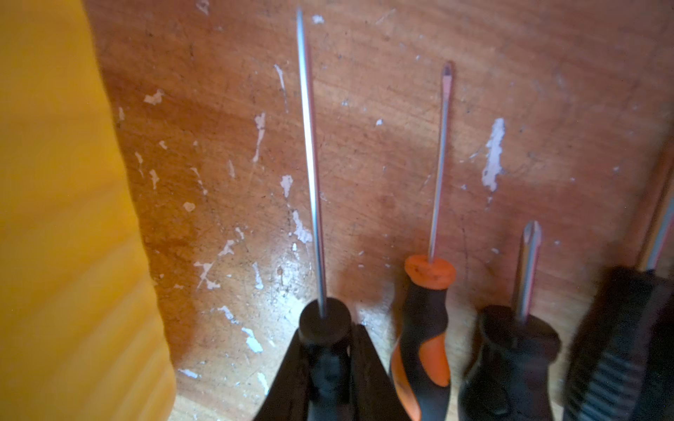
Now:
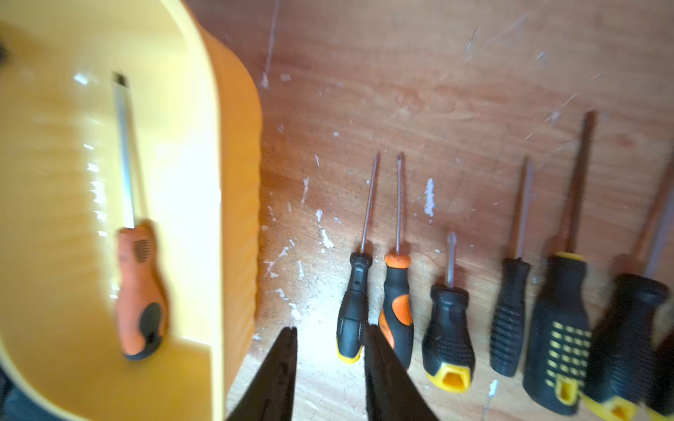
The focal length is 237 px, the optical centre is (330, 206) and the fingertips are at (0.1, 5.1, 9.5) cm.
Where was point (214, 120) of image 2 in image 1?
out of view
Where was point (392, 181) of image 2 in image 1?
[427, 122]
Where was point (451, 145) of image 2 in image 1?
[552, 47]
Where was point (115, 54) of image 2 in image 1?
out of view
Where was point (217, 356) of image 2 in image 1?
out of view
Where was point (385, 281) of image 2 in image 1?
[407, 307]
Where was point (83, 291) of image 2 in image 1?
out of view
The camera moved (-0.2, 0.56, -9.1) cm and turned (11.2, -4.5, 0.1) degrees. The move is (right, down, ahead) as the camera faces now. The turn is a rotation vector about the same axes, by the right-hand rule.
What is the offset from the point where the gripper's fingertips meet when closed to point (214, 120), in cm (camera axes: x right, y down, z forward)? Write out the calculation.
Same point in image 1: out of view, so can't triangulate
Depth by eye ≈ 8.7 cm
Right of the camera ≈ -4.3 cm
Down from the camera ≈ -3.0 cm
From the fingertips = (right, down, depth) − fingertips = (-4.3, -3.0, 8.7) − (0.1, 5.1, 9.5) = (-4.4, -8.1, -0.8) cm
Would the fingertips close on that exact spot? no
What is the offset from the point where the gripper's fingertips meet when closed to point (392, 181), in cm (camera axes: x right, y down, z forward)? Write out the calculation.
Same point in image 1: (427, 122)
Lens distortion: small
Without the rotation = (427, 122) rotated by (-11.2, 4.5, -0.1) degrees = (444, 169)
Shift in x = 444 − 392 = 52 px
Pixels from centre = 444 − 330 = 114 px
Depth = (focal length × move right − pixels from centre × move ahead) / shift = (237 × (-0.2) − 114 × (-9.1)) / 52 = (-47.4 − (-1037.4)) / 52 = 990 / 52 = 19.0 cm
Right of the camera = (x − centre x) × depth / focal length = (392 − 330) × 19.0 / 237 = 5.0 cm
Down from the camera = (y − centre y) × depth / focal length = (181 − 206) × 19.0 / 237 = -2.0 cm
From the fingertips = (right, down, depth) − fingertips = (5.0, -2.0, 19.0) − (0.1, 5.1, 9.5) = (4.9, -7.1, 9.5) cm
Would the fingertips close on that exact spot? no
